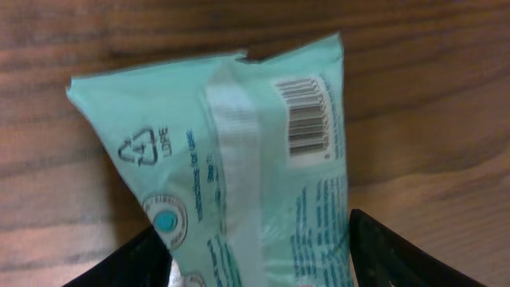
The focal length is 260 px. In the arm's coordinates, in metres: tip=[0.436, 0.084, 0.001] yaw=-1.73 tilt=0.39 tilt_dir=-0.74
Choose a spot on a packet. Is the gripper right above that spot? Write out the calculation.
Packet: at (218, 127)
Spot straight below the gripper: (252, 237)
Error right in the image ≈ -0.014 m
Error up in the image ≈ 0.041 m
Image right, in the arm's axes = (cos(yaw), sin(yaw)) = (cos(-1.73), sin(-1.73)) = (-0.159, -0.987)
Image up, in the arm's axes = (-sin(yaw), cos(yaw)) = (0.987, -0.159)
Move = error right × image right + error up × image up = -0.014 × (-0.159, -0.987) + 0.041 × (0.987, -0.159) = (0.043, 0.007) m
New position = tip + move = (0.436, 0.084) + (0.043, 0.007) = (0.479, 0.091) m
Distance to move = √(0.043² + 0.007²) = 0.044 m
Lined up (within 0.02 m)? 0.044 ≥ 0.02, so no
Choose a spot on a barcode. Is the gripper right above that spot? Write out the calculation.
Barcode: at (301, 91)
Spot straight below the gripper: (252, 237)
Error right in the image ≈ 0.013 m
Error up in the image ≈ 0.053 m
Image right, in the arm's axes = (cos(yaw), sin(yaw)) = (cos(-1.73), sin(-1.73)) = (-0.159, -0.987)
Image up, in the arm's axes = (-sin(yaw), cos(yaw)) = (0.987, -0.159)
Move = error right × image right + error up × image up = 0.013 × (-0.159, -0.987) + 0.053 × (0.987, -0.159) = (0.050, -0.021) m
New position = tip + move = (0.436, 0.084) + (0.050, -0.021) = (0.486, 0.063) m
Distance to move = √(0.050² + (-0.021)²) = 0.054 m
Lined up (within 0.02 m)? 0.054 ≥ 0.02, so no
